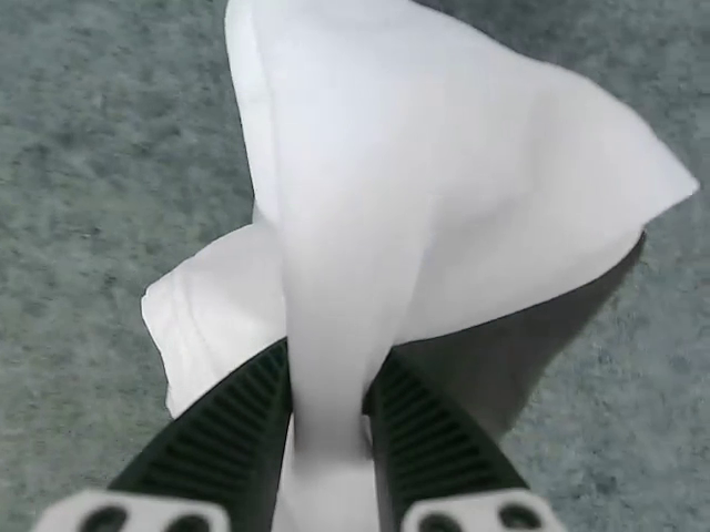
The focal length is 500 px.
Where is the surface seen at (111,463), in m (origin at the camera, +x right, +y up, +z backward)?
(-0.133, -0.103, -0.263)

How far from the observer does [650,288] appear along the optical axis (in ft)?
0.942

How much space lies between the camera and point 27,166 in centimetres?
24.0

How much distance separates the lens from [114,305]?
0.830 ft

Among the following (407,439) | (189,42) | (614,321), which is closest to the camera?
(407,439)

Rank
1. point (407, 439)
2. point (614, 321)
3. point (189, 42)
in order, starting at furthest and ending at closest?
point (614, 321) → point (189, 42) → point (407, 439)

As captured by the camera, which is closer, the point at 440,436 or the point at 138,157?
the point at 440,436

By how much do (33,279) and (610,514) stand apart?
347 mm

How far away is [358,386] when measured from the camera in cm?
12.7

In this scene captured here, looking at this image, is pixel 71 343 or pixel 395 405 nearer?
pixel 395 405

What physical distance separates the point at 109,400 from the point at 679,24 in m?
0.364

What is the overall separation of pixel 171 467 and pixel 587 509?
29.5 cm

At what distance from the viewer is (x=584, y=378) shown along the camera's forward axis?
0.289 metres

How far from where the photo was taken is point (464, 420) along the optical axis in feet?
0.322

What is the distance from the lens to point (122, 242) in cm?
25.0

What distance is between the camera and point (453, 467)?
8.7 centimetres

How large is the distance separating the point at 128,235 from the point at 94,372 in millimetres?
73

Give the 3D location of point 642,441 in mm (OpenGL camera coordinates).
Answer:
(165, -105, -299)

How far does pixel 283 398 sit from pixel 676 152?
27.1cm

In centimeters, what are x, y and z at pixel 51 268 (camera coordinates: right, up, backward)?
(-15.5, -0.1, -24.7)

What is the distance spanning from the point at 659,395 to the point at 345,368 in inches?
9.87

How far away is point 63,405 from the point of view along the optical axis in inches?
10.07

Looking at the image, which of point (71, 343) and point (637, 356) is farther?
point (637, 356)
